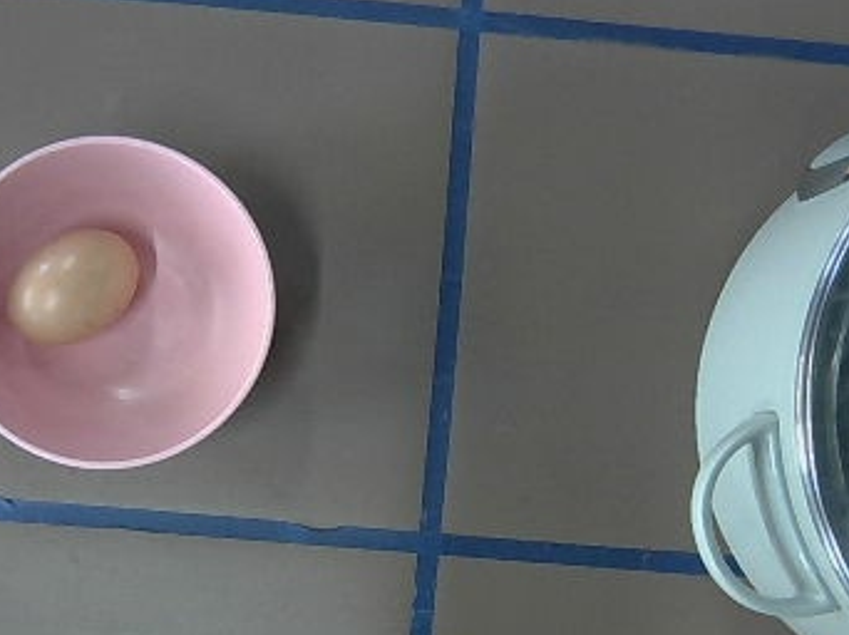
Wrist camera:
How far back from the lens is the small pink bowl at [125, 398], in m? It's roughly 0.507 m from the lens.
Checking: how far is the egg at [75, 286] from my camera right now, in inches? Approximately 19.3 in.
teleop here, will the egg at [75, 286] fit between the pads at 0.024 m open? No.
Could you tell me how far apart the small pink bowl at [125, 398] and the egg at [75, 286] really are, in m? Around 0.053 m.
